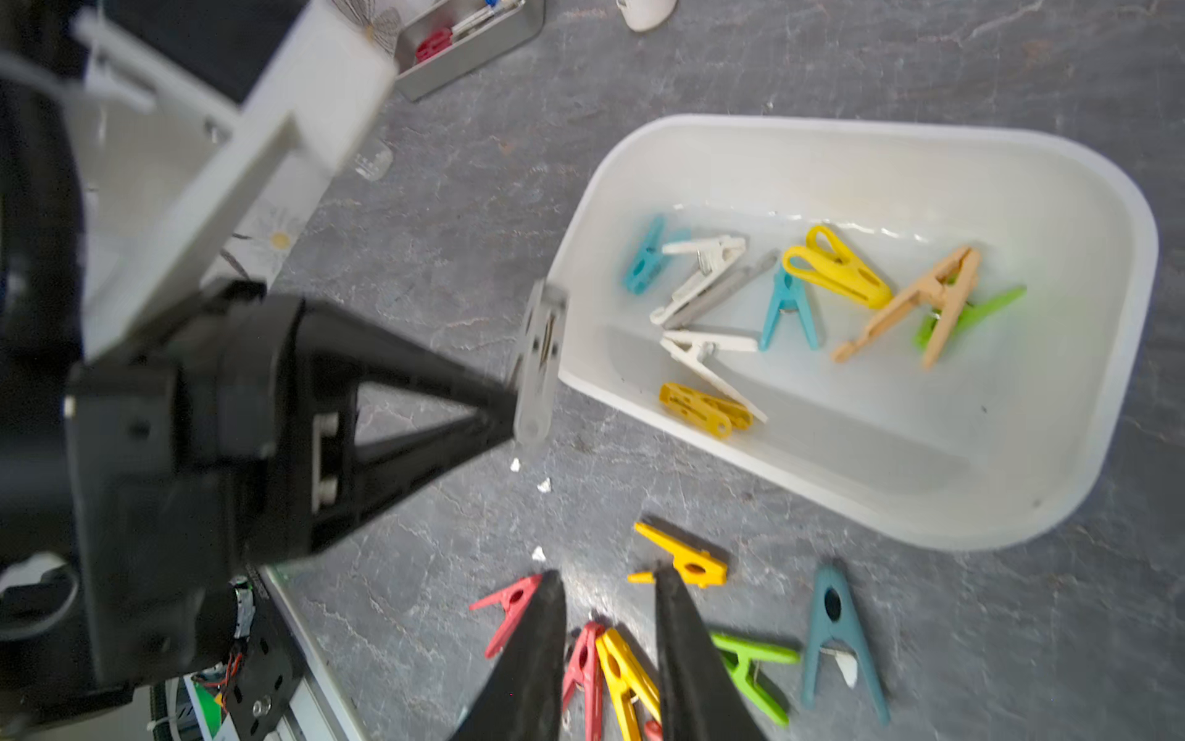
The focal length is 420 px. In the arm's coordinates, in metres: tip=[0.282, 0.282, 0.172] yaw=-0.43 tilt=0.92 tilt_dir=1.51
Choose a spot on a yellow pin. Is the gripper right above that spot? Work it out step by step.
Yellow pin: pixel (701, 569)
Going straight down, the gripper lands at: (725, 562)
Error right in the image ~ -0.014 m
Error up in the image ~ -0.004 m
Image right, in the arm's axes = (cos(yaw), sin(yaw)) = (cos(-0.43), sin(-0.43)) = (0.909, -0.417)
Image up, in the arm's axes = (-sin(yaw), cos(yaw)) = (0.417, 0.909)
Move = error right * image right + error up * image up = -0.014 * (0.909, -0.417) + (-0.004) * (0.417, 0.909) = (-0.014, 0.002) m
Goal = tip + move = (0.282, 0.282) + (-0.014, 0.002) = (0.268, 0.284) m
Distance to move = sqrt((-0.014)**2 + 0.002**2) = 0.014 m
Lined up (within 0.02 m)? 0.014 < 0.02, so yes
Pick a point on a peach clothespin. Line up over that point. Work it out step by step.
Peach clothespin: pixel (944, 297)
Going straight down, the gripper lands at: (725, 562)
Error right in the image ~ 0.118 m
Error up in the image ~ 0.112 m
Image right, in the arm's axes = (cos(yaw), sin(yaw)) = (cos(-0.43), sin(-0.43)) = (0.909, -0.417)
Image up, in the arm's axes = (-sin(yaw), cos(yaw)) = (0.417, 0.909)
Move = error right * image right + error up * image up = 0.118 * (0.909, -0.417) + 0.112 * (0.417, 0.909) = (0.154, 0.053) m
Goal = tip + move = (0.282, 0.282) + (0.154, 0.053) = (0.436, 0.335) m
Distance to move = sqrt(0.154**2 + 0.053**2) = 0.163 m
Lined up before the move (within 0.02 m)? 0.163 >= 0.02, so no
